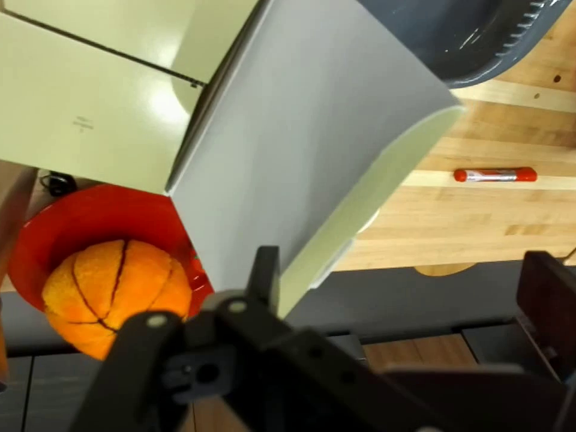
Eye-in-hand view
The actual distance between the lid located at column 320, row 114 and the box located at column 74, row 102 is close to 5 inches.
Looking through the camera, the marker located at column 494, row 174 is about 22 inches away.
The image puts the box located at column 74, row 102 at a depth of 8 inches.
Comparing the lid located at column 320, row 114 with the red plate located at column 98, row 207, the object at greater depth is the red plate.
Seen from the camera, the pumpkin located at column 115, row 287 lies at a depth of 18 inches.
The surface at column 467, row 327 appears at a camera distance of 127 inches.
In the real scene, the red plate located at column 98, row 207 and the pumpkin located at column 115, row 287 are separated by 3 inches, point to point.
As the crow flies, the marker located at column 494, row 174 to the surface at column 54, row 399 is 88 inches.
